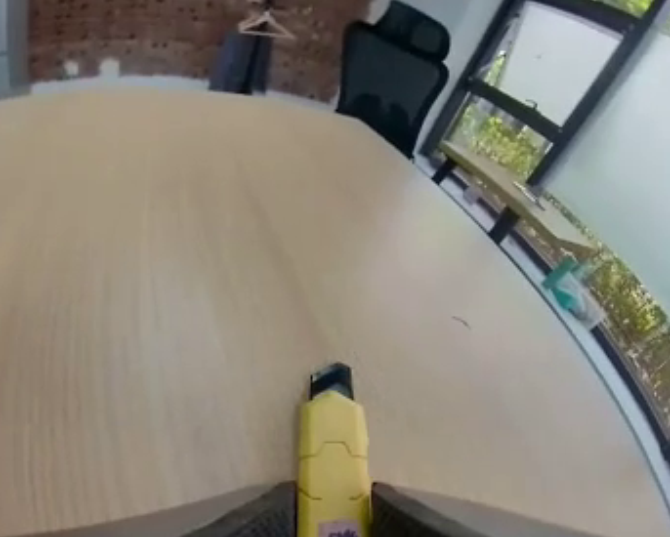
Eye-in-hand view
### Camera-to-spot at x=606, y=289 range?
1.48 meters

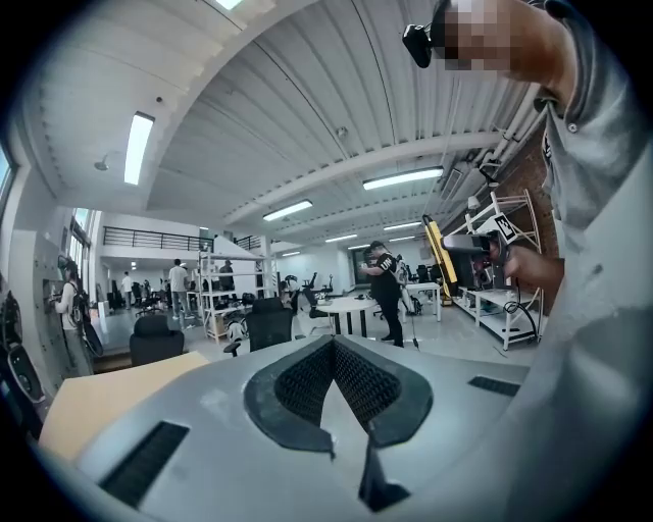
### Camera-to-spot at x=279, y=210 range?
2.95 meters

